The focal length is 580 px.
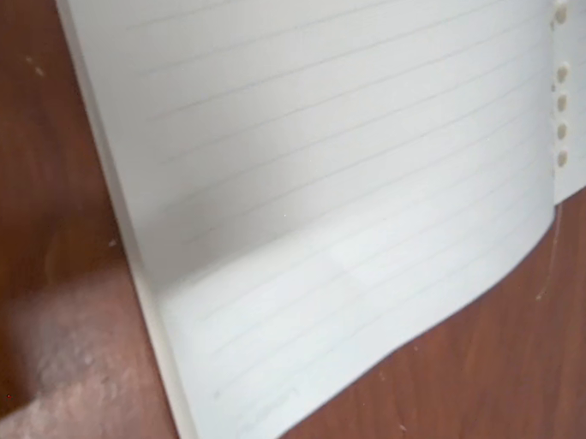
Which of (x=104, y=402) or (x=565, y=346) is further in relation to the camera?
(x=565, y=346)

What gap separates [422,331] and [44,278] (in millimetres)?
116

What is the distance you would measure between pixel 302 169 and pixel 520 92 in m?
0.084

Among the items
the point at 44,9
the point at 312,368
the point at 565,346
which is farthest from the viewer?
the point at 565,346

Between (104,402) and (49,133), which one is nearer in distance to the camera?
(49,133)

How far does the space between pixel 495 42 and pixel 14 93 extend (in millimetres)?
127

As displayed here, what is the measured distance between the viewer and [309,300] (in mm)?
148

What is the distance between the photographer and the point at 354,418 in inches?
6.83

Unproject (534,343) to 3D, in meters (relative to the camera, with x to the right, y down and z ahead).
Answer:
(0.092, 0.043, 0.235)

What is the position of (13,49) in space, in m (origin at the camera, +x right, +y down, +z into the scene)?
(-0.046, -0.026, 0.089)

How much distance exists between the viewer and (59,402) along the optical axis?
11.4 centimetres

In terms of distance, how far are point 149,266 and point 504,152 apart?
117 millimetres

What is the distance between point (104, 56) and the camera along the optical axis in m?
0.098

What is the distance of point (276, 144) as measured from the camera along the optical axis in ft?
0.413

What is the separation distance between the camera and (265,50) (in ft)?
0.382

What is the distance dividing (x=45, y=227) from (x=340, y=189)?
0.069 meters

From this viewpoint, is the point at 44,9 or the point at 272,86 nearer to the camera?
the point at 44,9

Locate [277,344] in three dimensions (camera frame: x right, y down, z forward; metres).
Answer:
(-0.004, 0.027, 0.146)

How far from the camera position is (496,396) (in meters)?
0.225

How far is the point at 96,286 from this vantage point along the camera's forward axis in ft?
0.365

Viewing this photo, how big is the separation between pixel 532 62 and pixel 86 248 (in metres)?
0.141

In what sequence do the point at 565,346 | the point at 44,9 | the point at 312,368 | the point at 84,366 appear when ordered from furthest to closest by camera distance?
the point at 565,346 → the point at 312,368 → the point at 84,366 → the point at 44,9

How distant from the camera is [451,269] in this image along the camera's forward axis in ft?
0.600
